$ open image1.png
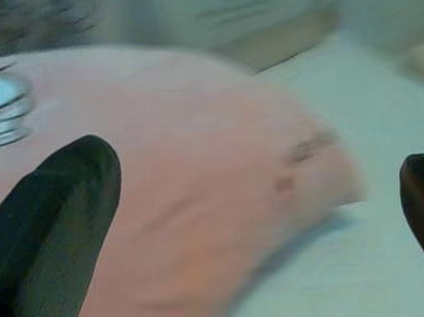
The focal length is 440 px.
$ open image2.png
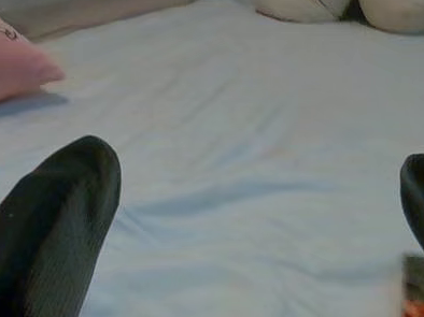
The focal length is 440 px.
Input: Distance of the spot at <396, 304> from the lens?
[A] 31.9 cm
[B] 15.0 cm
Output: A
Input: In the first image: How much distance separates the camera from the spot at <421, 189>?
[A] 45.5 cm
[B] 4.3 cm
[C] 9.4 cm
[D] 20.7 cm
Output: C
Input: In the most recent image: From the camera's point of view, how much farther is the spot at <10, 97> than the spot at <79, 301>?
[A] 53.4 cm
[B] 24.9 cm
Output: A
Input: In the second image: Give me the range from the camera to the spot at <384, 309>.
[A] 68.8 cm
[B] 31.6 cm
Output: B
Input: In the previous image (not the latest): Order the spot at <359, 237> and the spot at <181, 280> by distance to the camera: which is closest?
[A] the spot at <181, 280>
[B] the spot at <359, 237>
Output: A
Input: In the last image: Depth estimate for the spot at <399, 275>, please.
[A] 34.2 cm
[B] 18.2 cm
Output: A
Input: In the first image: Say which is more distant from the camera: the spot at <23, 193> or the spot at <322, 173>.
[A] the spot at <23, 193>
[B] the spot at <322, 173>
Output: B
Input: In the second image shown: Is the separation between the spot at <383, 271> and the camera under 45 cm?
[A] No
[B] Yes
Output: B
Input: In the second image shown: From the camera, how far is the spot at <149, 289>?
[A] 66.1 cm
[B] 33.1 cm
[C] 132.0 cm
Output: B
